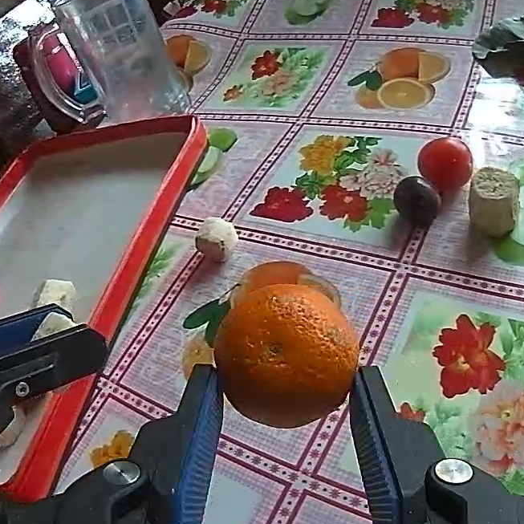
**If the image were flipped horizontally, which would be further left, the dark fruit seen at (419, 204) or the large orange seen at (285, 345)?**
the dark fruit

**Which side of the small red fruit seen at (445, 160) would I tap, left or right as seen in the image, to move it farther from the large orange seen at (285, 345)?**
left

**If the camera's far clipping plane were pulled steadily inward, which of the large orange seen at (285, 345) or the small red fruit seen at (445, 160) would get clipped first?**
the small red fruit

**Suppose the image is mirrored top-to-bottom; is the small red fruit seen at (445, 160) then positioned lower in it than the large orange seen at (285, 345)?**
yes

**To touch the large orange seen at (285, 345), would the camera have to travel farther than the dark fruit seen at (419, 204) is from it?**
no

